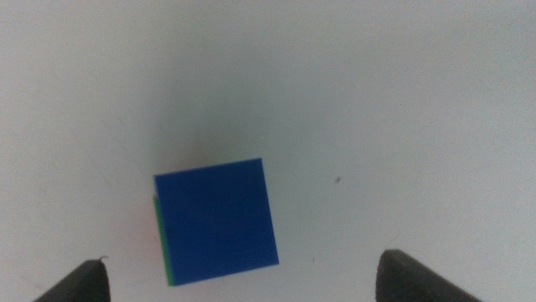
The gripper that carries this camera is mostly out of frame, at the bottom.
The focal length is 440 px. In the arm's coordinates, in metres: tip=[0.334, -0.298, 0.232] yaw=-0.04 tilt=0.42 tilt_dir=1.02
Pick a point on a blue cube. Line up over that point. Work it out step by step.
Blue cube: at (216, 220)
Spot straight below the gripper: (207, 251)
Offset right in the picture ≈ 0.004 m
Offset up in the picture ≈ 0.012 m
Picture right, in the arm's axes = (cos(yaw), sin(yaw)) = (cos(-0.04), sin(-0.04)) = (0.999, -0.040)
Picture up, in the arm's axes = (-sin(yaw), cos(yaw)) = (0.040, 0.999)
Move = offset right · picture right + offset up · picture up = 0.004 · (0.999, -0.040) + 0.012 · (0.040, 0.999) = (0.004, 0.012) m
Goal = tip + move = (0.334, -0.298) + (0.004, 0.012) = (0.338, -0.286) m
Distance to move = √(0.004² + 0.012²) = 0.013 m
Already lined up (within 0.02 m)? 0.013 < 0.02, so yes
